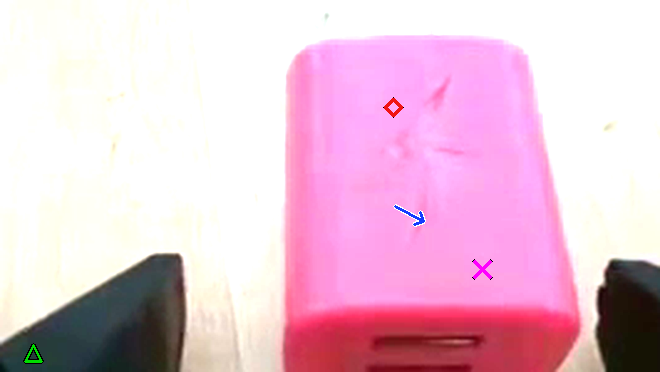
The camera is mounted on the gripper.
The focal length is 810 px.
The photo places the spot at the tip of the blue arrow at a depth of 86 mm.
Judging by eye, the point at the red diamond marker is 94 mm from the camera.
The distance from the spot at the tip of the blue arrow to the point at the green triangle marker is 41 mm.
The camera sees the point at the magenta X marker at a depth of 83 mm.
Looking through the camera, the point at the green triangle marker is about 74 mm away.
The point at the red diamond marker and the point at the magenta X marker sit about 22 mm from each other.
